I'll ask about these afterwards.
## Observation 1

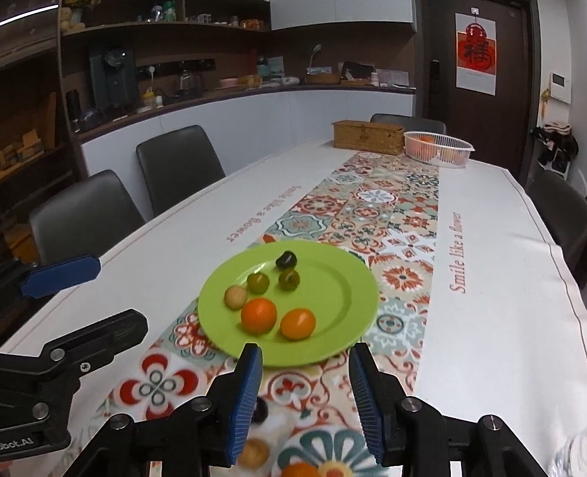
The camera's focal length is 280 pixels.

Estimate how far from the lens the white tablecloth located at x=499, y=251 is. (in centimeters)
41.4
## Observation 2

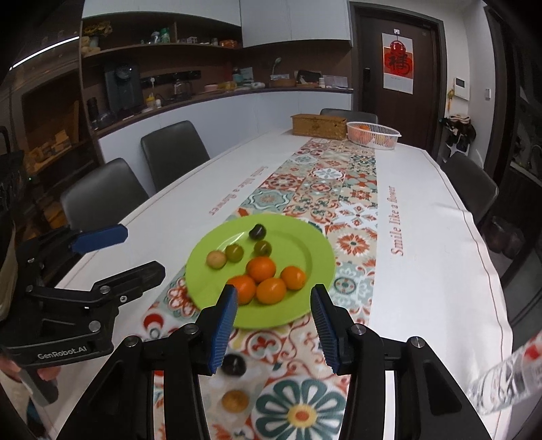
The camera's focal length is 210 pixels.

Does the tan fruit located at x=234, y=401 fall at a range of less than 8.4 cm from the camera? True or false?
False
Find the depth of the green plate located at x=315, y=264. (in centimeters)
29.3
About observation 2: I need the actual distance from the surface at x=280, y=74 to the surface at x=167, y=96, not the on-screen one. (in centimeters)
117.8
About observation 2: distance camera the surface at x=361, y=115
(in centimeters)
102.1
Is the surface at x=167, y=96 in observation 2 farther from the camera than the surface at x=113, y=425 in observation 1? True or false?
True
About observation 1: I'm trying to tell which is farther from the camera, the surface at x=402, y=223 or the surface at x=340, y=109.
surface at x=340, y=109
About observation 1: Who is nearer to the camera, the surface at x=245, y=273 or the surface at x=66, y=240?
surface at x=245, y=273
